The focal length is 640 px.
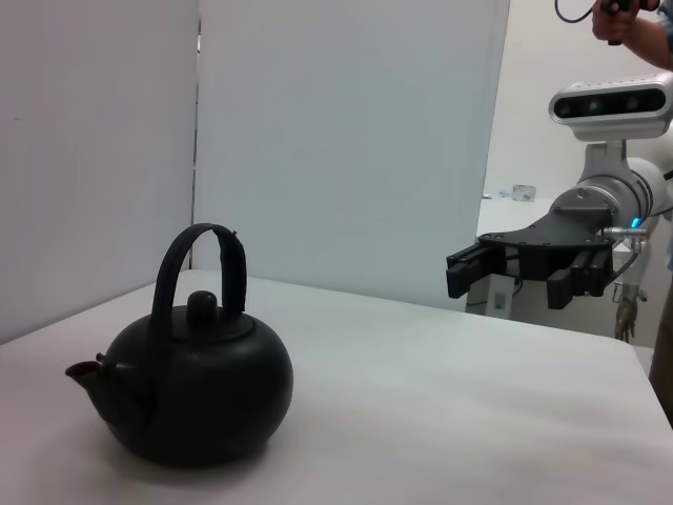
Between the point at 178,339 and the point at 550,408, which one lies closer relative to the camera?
the point at 178,339

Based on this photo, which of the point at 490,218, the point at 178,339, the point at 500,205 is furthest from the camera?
the point at 500,205

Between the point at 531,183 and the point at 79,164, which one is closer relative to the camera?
the point at 79,164

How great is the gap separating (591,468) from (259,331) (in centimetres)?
26.2

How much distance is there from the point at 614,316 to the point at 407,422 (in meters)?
2.026

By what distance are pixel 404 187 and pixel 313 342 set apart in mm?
267

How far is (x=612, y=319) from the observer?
7.472ft

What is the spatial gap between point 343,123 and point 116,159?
0.951 ft

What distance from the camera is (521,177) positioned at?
8.759ft

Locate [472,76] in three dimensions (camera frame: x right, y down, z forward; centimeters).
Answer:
(17.5, -21.8, 78.6)

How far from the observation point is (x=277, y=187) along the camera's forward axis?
0.885m

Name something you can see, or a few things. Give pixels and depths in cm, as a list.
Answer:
- handle (167, 281): 41.0 cm

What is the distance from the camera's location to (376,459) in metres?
0.458

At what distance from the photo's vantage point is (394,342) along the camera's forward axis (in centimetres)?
69.7

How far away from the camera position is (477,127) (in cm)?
79.7

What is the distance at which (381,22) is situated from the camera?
31.58 inches

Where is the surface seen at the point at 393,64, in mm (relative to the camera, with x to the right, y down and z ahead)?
(81, -240, 809)

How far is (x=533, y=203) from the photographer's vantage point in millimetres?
2526
